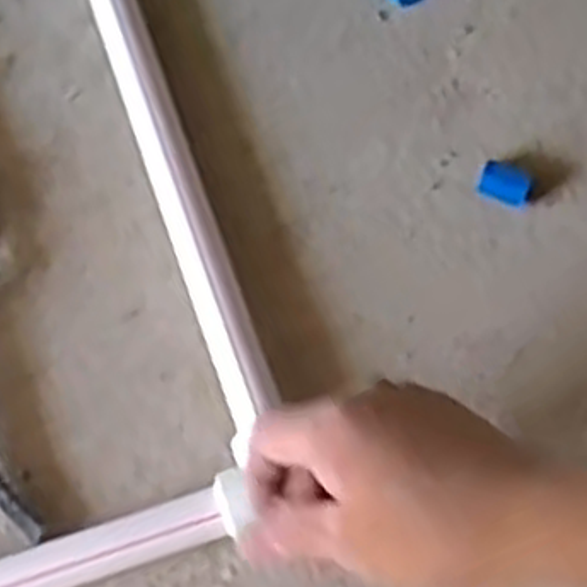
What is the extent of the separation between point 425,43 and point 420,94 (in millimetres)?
33

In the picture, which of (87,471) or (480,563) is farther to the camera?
(87,471)

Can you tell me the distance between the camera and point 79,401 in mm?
607

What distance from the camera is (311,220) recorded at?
0.64 metres

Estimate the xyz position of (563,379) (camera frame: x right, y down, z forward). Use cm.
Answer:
(14.2, 4.5, 60.0)

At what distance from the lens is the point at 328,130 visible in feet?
2.16

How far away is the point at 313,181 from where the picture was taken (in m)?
0.65

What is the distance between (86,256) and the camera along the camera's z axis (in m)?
0.63

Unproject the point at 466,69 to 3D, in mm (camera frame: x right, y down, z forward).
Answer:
(100, -129, 667)

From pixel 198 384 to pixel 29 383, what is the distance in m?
0.09

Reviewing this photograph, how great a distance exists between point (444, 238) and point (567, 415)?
4.64 inches

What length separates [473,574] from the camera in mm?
439

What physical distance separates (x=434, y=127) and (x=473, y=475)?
271mm

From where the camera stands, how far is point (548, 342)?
1.991ft

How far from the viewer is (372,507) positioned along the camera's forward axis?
1.458ft

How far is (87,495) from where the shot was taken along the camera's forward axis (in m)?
0.59

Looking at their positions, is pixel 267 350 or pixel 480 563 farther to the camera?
pixel 267 350

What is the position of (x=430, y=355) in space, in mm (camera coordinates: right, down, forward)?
(73, 33, 605)

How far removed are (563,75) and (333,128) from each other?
0.14 meters

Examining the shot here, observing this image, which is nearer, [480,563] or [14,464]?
[480,563]

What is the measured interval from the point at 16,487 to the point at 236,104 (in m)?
0.25
